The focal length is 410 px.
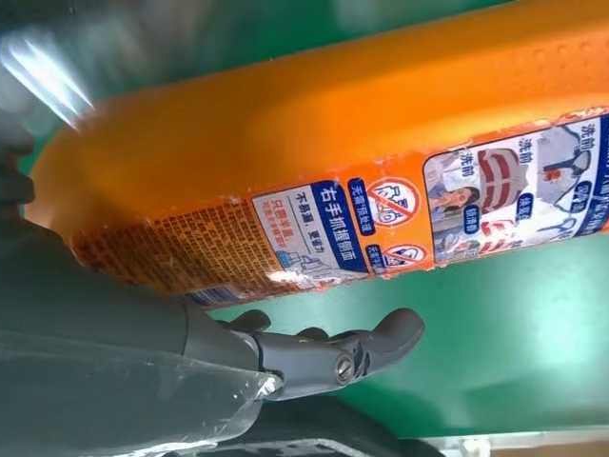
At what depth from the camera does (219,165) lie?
119 mm

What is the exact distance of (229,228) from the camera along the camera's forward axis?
0.121 m

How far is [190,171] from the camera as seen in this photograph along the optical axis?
0.395 ft

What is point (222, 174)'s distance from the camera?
119mm

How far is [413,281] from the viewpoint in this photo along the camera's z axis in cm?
27.6

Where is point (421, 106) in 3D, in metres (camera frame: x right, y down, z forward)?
(0.031, -0.033, 0.109)

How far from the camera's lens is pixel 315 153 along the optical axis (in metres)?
0.115

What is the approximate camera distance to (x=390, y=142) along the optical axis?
0.111 meters

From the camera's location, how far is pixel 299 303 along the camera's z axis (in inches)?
12.14

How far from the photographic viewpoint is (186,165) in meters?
0.120

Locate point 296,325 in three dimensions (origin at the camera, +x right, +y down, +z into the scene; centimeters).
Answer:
(-0.6, 7.8, 33.0)
